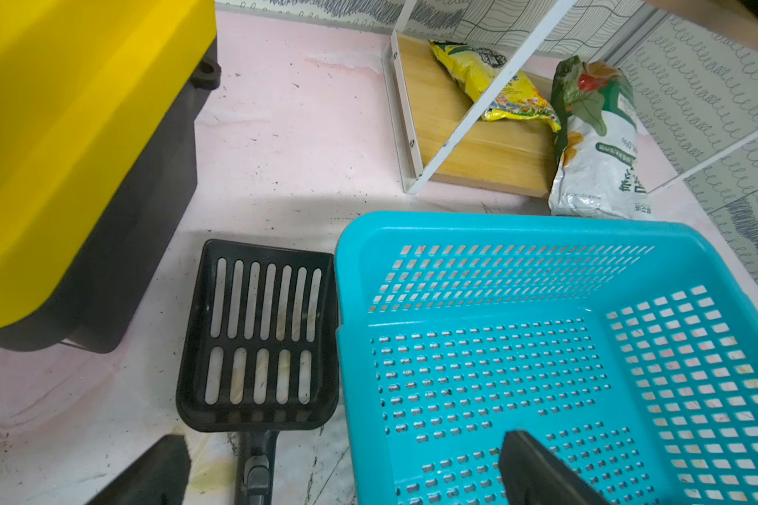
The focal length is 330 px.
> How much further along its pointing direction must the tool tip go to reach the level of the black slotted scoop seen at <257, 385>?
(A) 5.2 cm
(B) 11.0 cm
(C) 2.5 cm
B
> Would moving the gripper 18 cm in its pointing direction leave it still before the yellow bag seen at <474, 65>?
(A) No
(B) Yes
B
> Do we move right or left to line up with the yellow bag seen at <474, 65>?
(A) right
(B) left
A
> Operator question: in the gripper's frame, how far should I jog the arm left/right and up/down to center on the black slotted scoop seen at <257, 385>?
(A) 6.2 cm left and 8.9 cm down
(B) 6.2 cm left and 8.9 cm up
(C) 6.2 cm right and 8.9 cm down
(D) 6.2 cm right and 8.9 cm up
A
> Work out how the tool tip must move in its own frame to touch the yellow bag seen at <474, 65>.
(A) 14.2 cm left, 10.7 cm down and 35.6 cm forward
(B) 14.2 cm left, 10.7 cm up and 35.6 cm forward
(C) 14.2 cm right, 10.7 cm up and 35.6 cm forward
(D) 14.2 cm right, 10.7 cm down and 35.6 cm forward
C
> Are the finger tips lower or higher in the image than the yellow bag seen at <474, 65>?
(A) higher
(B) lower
B
